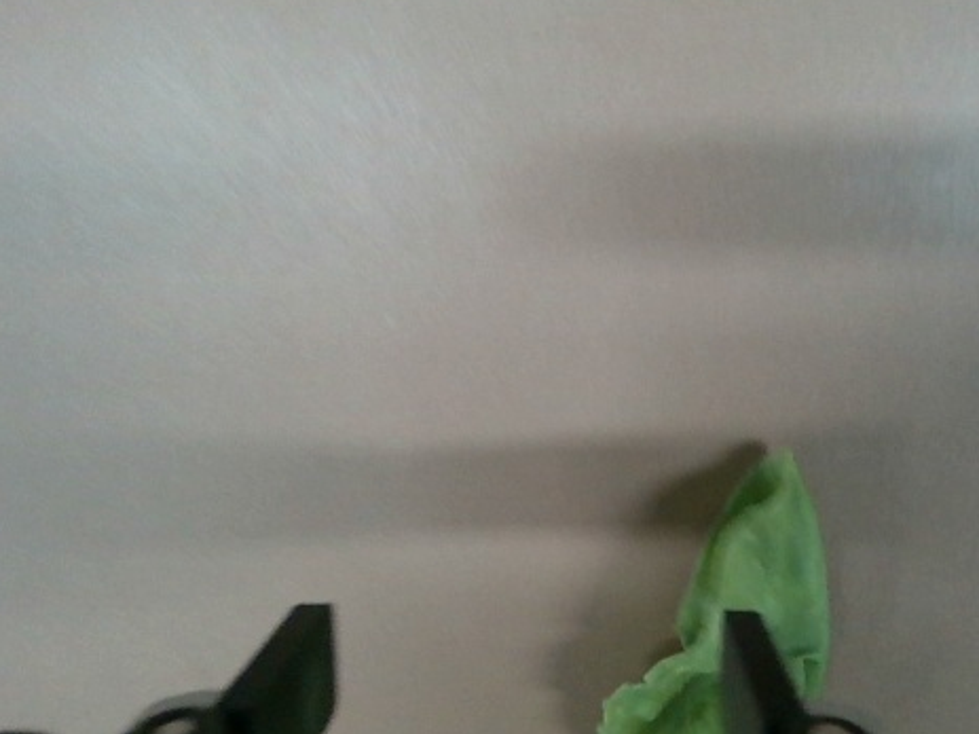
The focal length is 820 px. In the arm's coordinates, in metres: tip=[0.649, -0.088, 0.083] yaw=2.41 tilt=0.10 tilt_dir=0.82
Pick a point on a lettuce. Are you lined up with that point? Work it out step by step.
Lettuce: pixel (777, 555)
Spot straight below the gripper: (545, 508)
Error right in the image ≈ 0.061 m
Error up in the image ≈ 0.000 m
Image right, in the arm's axes = (cos(yaw), sin(yaw)) = (cos(2.41), sin(2.41)) = (-0.744, 0.668)
Image up, in the arm's axes = (-sin(yaw), cos(yaw)) = (-0.668, -0.744)
Move = error right × image right + error up × image up = 0.061 × (-0.744, 0.668) + 0.000 × (-0.668, -0.744) = (-0.045, 0.041) m
Target = tip + move = (0.649, -0.088) + (-0.045, 0.041) = (0.604, -0.047) m
Distance to move = √((-0.045)² + 0.041²) = 0.061 m
Lined up (within 0.02 m)? 0.061 ≥ 0.02, so no
